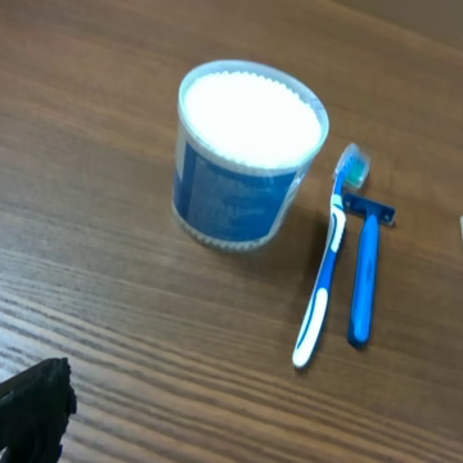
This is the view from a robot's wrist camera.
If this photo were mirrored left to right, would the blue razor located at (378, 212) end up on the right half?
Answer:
no
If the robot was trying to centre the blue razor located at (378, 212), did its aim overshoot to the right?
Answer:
no
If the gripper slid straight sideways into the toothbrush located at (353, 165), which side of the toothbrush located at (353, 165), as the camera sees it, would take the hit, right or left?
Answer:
left
